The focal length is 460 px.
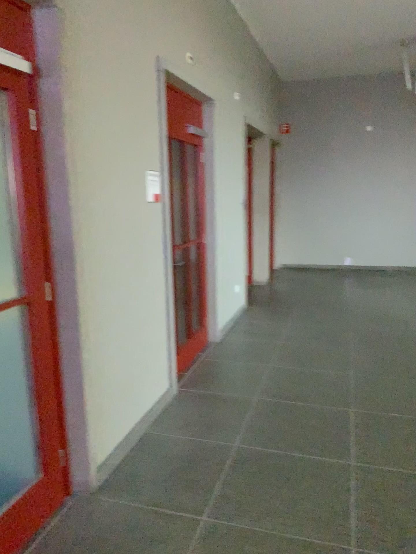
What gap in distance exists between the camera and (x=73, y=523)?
2.19 meters

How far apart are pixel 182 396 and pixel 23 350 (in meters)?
1.74

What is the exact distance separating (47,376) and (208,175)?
275 cm

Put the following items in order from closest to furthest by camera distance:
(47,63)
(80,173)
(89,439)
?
(47,63), (80,173), (89,439)

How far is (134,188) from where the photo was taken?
2871mm

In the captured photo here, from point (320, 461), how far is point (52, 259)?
73.8 inches

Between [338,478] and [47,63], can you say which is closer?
[47,63]

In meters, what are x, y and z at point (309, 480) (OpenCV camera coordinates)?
(0.56, 1.14, 2.49)

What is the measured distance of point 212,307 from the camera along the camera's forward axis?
473 centimetres

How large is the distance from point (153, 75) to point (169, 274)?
138 cm

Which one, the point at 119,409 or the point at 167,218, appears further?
the point at 167,218

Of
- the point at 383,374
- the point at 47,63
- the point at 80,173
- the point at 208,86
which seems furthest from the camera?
the point at 208,86

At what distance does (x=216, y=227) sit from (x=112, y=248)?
2.18 meters

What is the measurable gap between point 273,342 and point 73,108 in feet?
10.8

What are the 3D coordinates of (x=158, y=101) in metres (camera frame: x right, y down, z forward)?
(-0.33, -1.16, 3.14)

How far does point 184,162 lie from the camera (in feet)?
13.0

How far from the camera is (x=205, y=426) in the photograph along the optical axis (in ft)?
10.1

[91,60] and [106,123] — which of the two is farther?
[106,123]

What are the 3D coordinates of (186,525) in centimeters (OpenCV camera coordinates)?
(-10, 121, 218)

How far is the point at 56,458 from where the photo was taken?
2.29 m

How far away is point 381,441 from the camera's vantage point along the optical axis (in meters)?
2.87

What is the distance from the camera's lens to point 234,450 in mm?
2795

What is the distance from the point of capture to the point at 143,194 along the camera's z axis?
3000 mm
